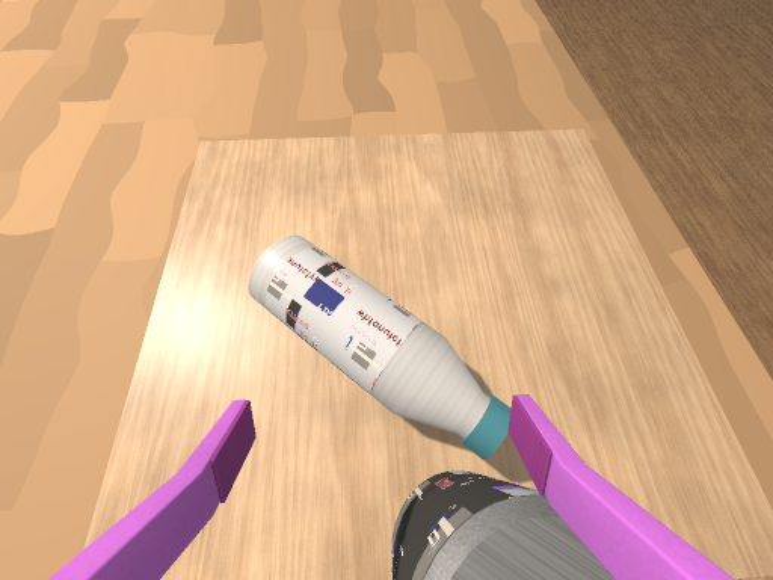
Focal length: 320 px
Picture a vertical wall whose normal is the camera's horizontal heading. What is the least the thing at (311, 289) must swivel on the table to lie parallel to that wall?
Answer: About 38°.
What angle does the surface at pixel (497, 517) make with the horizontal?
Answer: About 45°.
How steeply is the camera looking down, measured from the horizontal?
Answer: About 64°.
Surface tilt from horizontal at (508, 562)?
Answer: About 0°.
